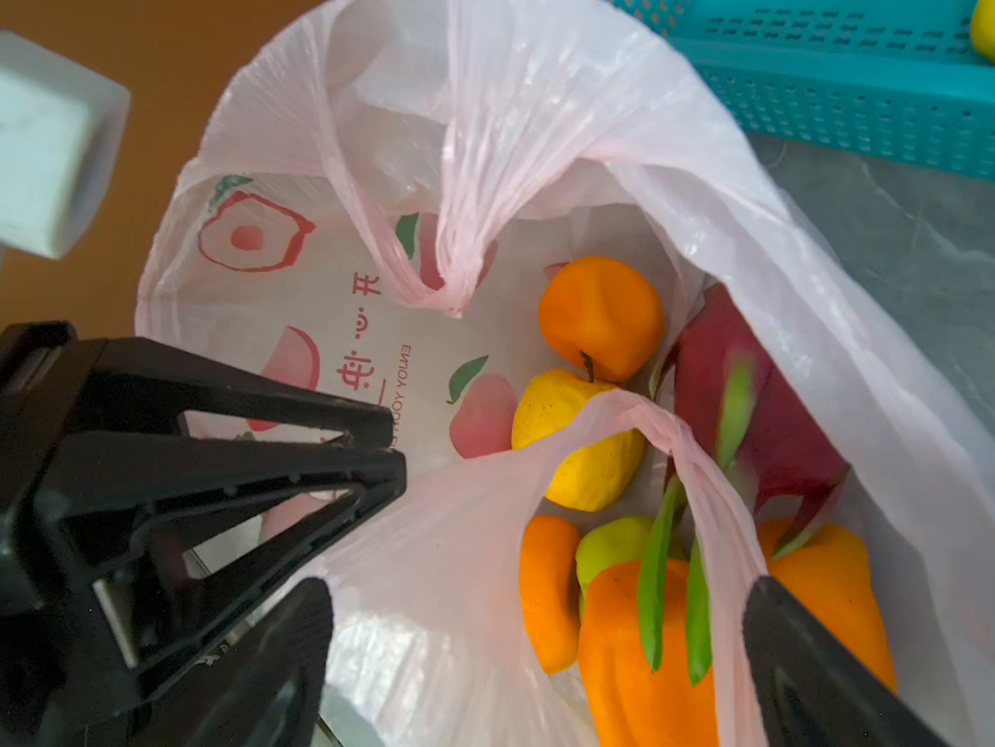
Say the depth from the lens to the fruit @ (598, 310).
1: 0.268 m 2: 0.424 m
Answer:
1
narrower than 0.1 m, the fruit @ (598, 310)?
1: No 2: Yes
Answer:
2
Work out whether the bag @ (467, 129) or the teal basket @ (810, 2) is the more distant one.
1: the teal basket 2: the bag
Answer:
1
